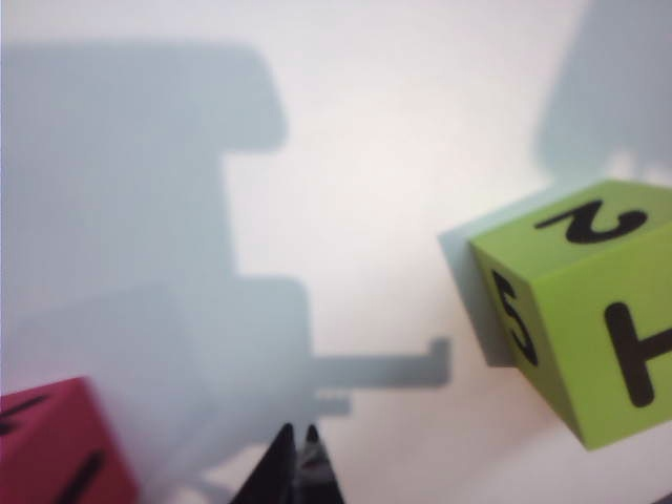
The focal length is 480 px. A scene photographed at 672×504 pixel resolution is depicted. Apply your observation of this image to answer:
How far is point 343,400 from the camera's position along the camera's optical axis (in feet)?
0.567

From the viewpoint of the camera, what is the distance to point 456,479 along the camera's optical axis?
183 millimetres

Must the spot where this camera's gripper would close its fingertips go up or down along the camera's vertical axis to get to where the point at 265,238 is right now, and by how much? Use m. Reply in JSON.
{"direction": "up", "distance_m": 0.043}

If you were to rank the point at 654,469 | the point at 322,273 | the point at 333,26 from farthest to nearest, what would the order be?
the point at 654,469, the point at 322,273, the point at 333,26

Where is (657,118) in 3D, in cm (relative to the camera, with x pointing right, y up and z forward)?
(9.9, 4.3, 15.1)

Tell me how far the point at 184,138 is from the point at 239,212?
0.028 meters

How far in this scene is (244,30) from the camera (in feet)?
0.450

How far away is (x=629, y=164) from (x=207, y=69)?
0.135m

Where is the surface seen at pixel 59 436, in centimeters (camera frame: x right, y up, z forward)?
(-8.6, -5.5, 14.3)

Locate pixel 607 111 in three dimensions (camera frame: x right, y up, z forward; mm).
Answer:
(82, 44, 150)

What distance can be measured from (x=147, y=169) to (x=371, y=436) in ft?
0.396

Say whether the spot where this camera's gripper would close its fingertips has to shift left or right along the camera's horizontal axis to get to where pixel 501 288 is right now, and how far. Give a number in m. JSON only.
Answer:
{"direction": "right", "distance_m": 0.055}

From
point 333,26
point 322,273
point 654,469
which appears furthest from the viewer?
point 654,469

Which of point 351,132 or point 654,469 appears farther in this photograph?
point 654,469

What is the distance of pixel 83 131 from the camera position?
14.3 centimetres

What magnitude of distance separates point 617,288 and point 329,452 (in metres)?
0.117

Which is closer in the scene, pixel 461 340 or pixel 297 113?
pixel 297 113

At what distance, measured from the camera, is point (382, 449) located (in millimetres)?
179

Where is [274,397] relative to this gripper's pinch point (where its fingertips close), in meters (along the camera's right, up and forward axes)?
(-0.016, -0.014, 0.076)

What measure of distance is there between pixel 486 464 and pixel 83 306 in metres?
0.156

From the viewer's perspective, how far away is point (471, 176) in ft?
0.503

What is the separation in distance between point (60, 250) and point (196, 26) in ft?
0.270

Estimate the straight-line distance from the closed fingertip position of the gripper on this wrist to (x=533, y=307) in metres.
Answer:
0.064

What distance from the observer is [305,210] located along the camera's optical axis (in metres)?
0.154

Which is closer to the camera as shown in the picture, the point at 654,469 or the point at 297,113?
the point at 297,113

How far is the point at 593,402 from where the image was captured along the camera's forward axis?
12.0 cm

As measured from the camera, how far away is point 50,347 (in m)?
0.163
